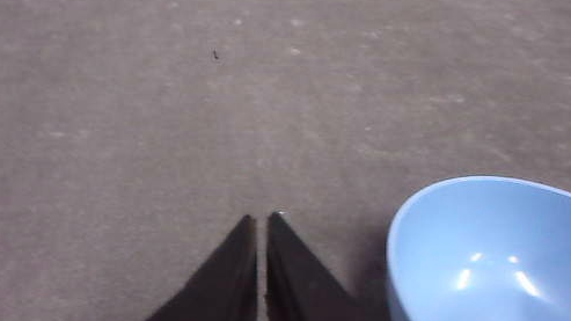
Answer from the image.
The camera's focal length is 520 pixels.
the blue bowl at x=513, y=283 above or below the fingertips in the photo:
below
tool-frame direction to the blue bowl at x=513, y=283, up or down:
down
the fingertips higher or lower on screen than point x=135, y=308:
higher
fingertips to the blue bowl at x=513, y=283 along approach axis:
11.6 cm
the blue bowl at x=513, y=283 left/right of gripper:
right
